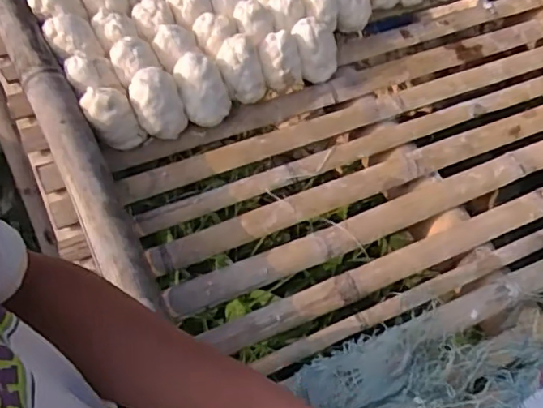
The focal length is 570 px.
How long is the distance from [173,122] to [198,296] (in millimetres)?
242

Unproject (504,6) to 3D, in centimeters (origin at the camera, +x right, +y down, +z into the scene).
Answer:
(43.3, -36.7, 108.0)

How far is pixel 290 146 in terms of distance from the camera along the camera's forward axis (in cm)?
85.6

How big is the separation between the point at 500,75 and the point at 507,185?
0.729 feet

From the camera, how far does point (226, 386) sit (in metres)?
0.41

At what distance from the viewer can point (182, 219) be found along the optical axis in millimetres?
770

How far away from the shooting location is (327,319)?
2.431 feet

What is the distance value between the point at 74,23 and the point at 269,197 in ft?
1.20

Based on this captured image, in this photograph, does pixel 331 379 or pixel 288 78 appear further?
pixel 288 78

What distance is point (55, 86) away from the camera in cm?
73.2

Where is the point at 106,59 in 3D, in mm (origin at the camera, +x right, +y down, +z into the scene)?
(-230, -201, 788)

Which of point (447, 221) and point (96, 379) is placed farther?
point (447, 221)

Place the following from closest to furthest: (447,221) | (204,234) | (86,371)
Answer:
(86,371)
(204,234)
(447,221)

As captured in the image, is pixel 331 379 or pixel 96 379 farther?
pixel 331 379

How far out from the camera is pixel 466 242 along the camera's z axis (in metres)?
0.83

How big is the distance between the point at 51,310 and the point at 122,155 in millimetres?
413

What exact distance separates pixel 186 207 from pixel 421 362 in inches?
14.25

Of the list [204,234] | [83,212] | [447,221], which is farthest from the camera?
[447,221]

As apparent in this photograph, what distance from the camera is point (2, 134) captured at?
3.685ft

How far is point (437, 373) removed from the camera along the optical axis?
703 millimetres

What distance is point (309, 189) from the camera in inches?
32.27

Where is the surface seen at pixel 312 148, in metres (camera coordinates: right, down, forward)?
(0.062, -0.083, 0.865)

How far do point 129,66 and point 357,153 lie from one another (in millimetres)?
356
